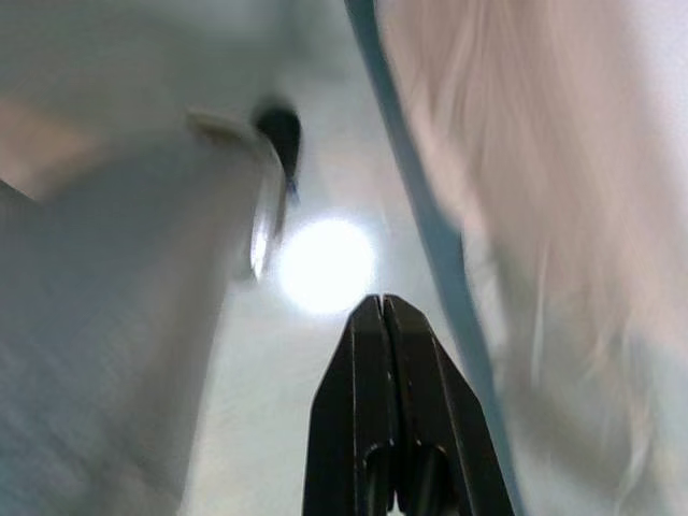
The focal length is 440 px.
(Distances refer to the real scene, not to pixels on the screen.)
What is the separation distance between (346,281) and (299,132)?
0.700 feet

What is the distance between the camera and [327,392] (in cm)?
7.5

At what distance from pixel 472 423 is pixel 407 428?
12mm

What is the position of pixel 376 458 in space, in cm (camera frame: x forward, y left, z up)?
(6.6, -0.5, -3.1)

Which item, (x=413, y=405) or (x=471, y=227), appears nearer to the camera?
(x=413, y=405)

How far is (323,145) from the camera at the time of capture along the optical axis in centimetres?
57.0

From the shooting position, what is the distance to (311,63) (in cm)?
54.9

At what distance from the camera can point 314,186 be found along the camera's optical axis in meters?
0.584

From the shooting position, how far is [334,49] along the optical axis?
54.1cm

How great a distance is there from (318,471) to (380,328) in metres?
0.032

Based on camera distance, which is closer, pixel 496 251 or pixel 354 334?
pixel 354 334

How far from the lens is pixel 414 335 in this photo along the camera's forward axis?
8.6 centimetres

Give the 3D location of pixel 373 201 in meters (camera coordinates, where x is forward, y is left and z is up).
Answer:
(0.585, -0.043, 0.068)

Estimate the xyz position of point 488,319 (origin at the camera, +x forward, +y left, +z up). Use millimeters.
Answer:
(577, -195, -90)

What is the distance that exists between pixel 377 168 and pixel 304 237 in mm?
137

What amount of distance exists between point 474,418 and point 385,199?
0.521 metres

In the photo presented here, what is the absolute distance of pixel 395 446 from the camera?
0.221 ft

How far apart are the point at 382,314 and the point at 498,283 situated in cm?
48.4

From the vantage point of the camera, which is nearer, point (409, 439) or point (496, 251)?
point (409, 439)

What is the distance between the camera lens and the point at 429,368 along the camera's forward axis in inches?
3.14

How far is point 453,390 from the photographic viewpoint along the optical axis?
0.077 meters
